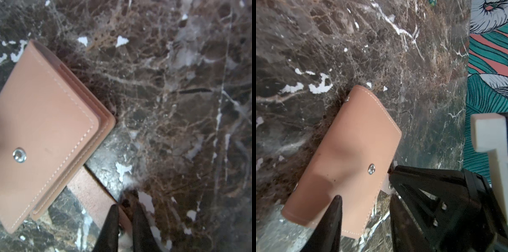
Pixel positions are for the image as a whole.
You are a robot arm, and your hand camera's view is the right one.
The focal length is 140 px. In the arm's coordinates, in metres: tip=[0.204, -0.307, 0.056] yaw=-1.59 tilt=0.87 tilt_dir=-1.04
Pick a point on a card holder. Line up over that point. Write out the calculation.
Card holder: at (359, 142)
Where the gripper would land: (344, 191)
Gap right in the picture: about 0.015 m
Gap up in the picture: about 0.034 m
Picture right, in the arm's axes = (cos(yaw), sin(yaw)) = (cos(-1.59), sin(-1.59)) = (-0.019, -1.000)
Picture up, in the arm's axes = (-sin(yaw), cos(yaw)) = (1.000, -0.019)
Move = gap right * picture right + gap up * picture up = 0.015 * (-0.019, -1.000) + 0.034 * (1.000, -0.019) = (0.034, -0.016) m
Target = tip + move = (0.204, -0.307) + (0.034, -0.016) = (0.238, -0.323) m
Length of the move = sqrt(0.034^2 + (-0.016)^2) = 0.038 m
Lined up to begin with (within 0.02 m)? 0.038 >= 0.02, so no
